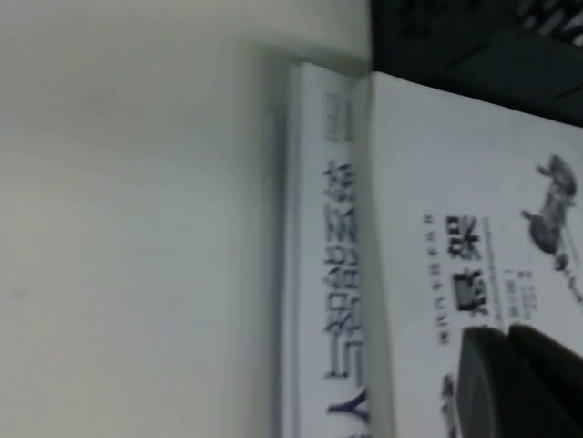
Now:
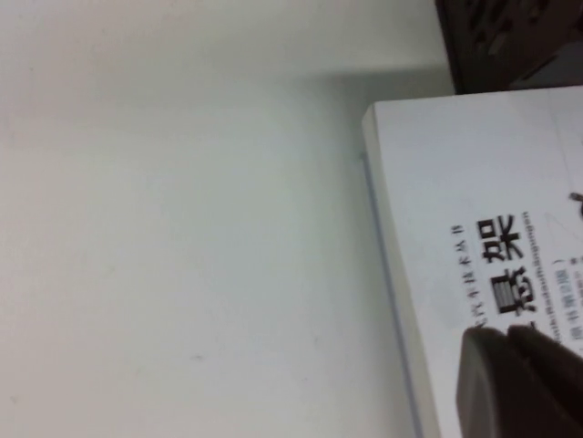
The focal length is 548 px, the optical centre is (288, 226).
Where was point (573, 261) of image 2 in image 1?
[520, 274]
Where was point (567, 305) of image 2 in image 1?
[513, 314]
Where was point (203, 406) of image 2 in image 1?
[113, 329]
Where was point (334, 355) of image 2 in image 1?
[270, 312]
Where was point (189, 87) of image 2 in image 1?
[180, 0]
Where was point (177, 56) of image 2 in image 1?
out of view
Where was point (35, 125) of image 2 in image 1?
out of view
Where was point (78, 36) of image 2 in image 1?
out of view
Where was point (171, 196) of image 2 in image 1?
[133, 98]
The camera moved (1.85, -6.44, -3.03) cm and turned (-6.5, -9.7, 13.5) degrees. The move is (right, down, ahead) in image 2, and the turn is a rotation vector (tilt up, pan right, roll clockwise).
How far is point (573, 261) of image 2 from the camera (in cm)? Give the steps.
Same point in image 1: (520, 274)
Lens distortion: small
Corrected for the turn = (520, 274) rotated by (6.5, 9.7, -13.5) degrees = (637, 141)
Parallax in y = 141 − 261 = -120 px
Pixels from centre = 141 − 226 = -85 px
Depth = (focal length × move down − pixels from centre × move ahead) ÷ parallax = (548 × (-6.44) − (-85) × (-3.03)) ÷ (-120) = (-3529.12 − 257.55) ÷ (-120) = -3786.67 ÷ (-120) = 31.6 cm
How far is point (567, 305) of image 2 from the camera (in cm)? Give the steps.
Same point in image 1: (513, 314)
Lens distortion: small
Corrected for the turn = (513, 314) rotated by (6.5, 9.7, -13.5) degrees = (637, 186)
Parallax in y = 186 − 305 = -119 px
Pixels from centre = 186 − 226 = -40 px
Depth = (focal length × move down − pixels from centre × move ahead) ÷ parallax = (548 × (-6.44) − (-40) × (-3.03)) ÷ (-119) = (-3529.12 − 121.2) ÷ (-119) = -3650.32 ÷ (-119) = 30.7 cm
